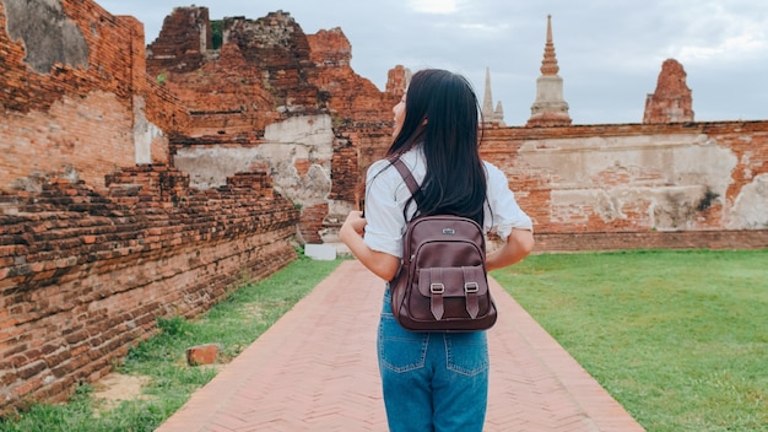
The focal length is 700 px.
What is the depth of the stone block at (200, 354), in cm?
533.6
